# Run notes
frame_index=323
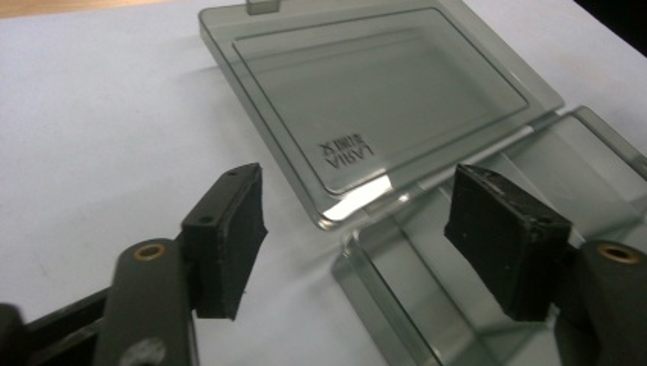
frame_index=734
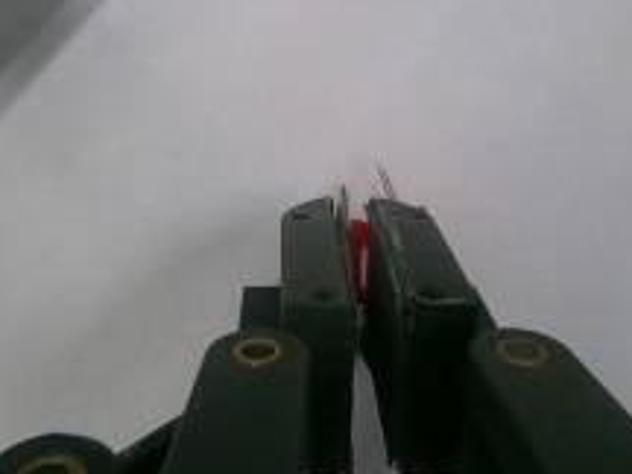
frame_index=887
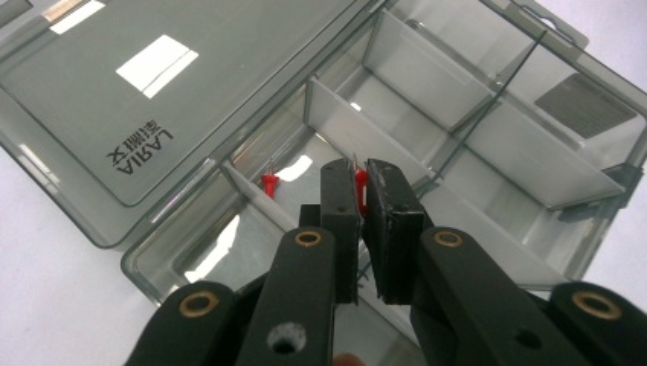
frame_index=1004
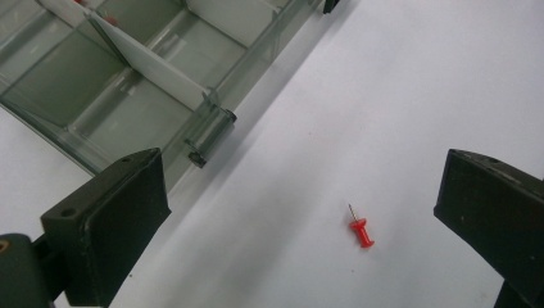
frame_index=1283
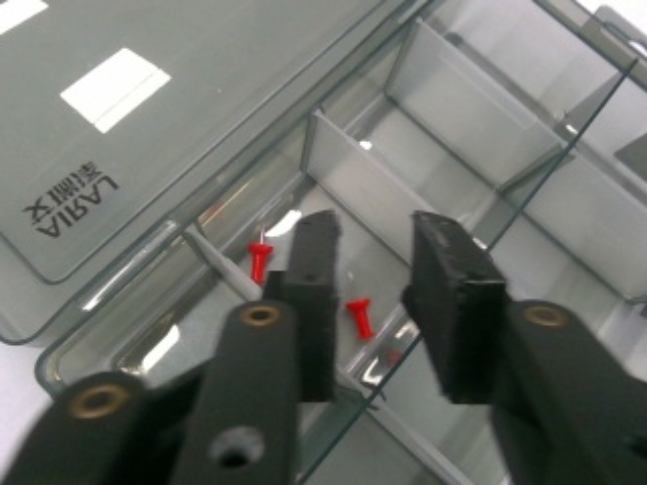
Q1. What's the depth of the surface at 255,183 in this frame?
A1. around 0.161 meters

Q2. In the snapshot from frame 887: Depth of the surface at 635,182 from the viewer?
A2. around 0.142 meters

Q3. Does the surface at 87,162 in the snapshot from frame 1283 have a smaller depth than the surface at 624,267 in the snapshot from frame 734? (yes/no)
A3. no

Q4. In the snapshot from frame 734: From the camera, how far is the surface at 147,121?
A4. around 0.114 meters

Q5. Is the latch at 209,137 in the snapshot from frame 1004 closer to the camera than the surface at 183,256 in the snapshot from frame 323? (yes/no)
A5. no

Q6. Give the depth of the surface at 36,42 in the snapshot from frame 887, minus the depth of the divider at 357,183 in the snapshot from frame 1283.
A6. 0.029 meters

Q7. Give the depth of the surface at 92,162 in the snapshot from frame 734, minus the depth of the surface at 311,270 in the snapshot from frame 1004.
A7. -0.028 meters

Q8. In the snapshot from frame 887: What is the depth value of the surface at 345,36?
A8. around 0.188 meters

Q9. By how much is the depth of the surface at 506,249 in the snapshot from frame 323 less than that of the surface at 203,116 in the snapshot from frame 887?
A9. 0.089 meters

